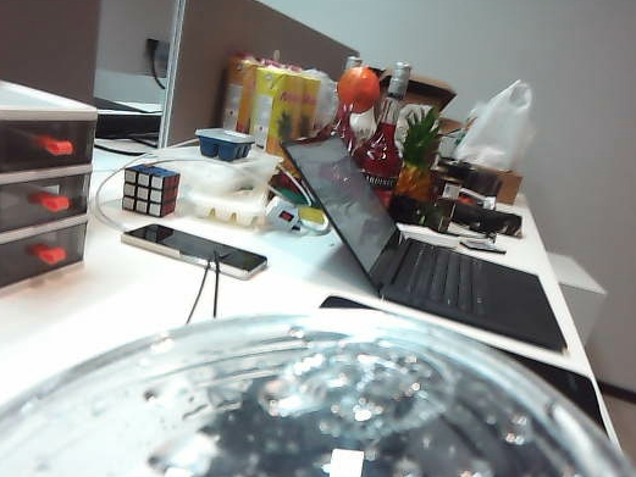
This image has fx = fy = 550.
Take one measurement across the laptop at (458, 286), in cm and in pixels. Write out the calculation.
Real size: about 34.0 cm
Edges: (303, 178), (547, 348)
Size in pixels = sqrt((547 - 303)^2 + (348 - 178)^2) = 297 px
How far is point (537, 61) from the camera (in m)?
1.91
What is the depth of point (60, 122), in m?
0.47
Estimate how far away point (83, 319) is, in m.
0.47
